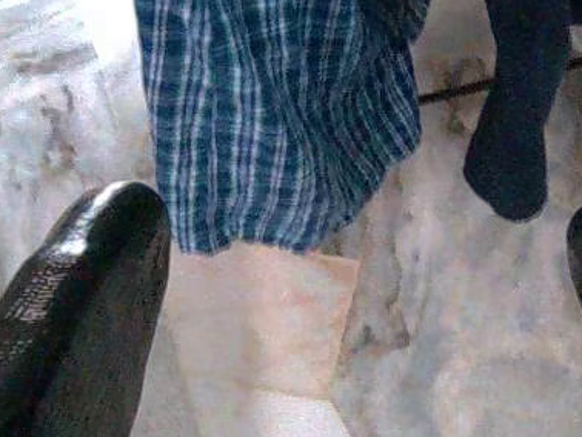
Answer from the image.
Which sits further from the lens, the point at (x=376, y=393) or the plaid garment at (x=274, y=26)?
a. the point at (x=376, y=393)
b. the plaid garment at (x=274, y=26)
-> a
